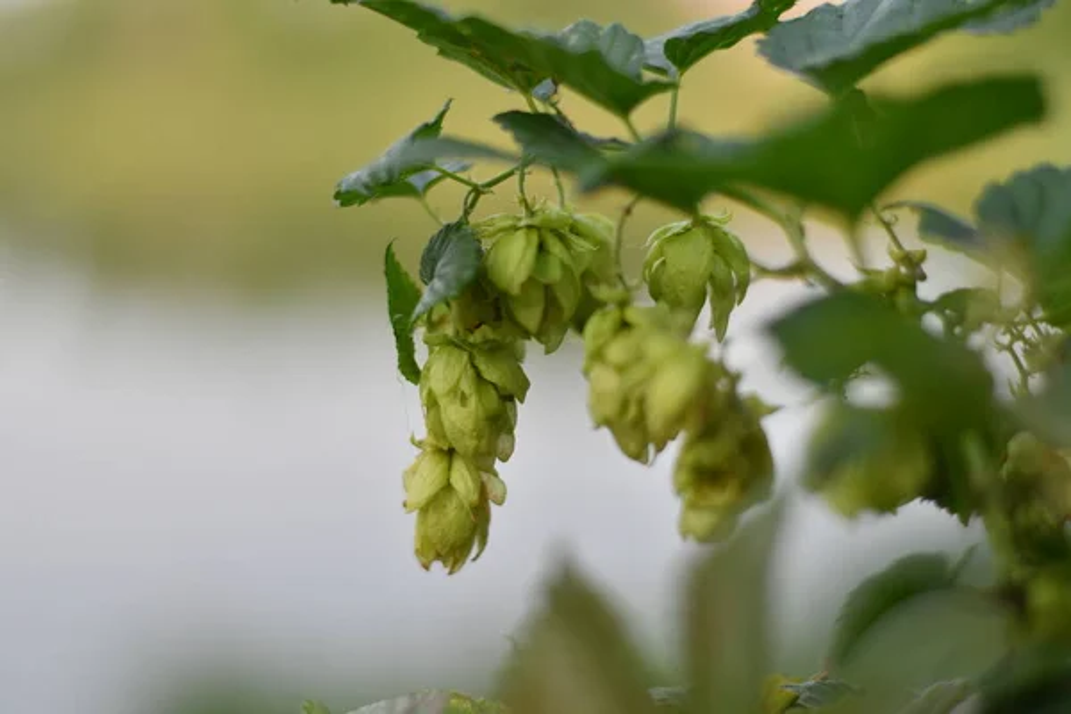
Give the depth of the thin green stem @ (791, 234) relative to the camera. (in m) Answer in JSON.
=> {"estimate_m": 0.393}
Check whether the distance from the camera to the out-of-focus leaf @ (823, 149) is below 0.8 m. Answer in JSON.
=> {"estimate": true}
